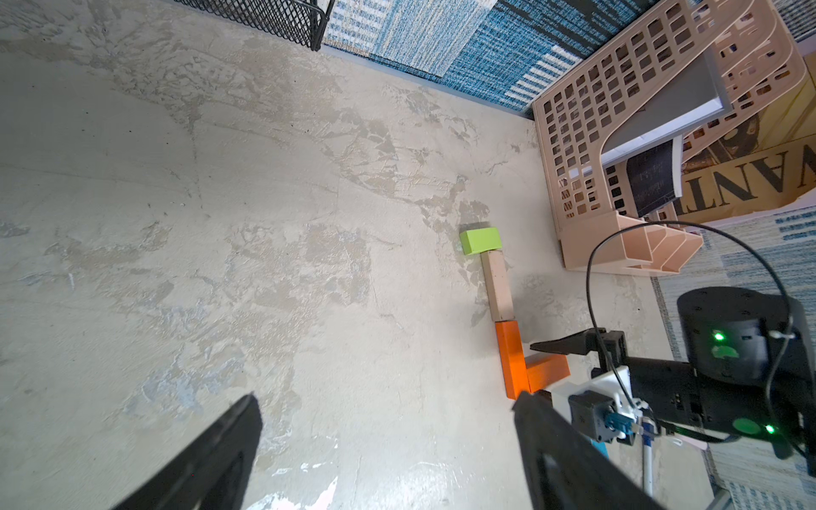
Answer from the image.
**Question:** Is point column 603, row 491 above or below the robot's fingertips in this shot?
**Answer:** below

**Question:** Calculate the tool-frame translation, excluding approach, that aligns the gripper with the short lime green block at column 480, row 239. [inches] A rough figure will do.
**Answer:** right: 4 in and down: 3 in

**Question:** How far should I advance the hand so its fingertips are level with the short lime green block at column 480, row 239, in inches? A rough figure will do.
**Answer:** approximately 11 in

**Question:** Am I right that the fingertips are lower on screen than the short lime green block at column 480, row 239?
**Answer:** yes

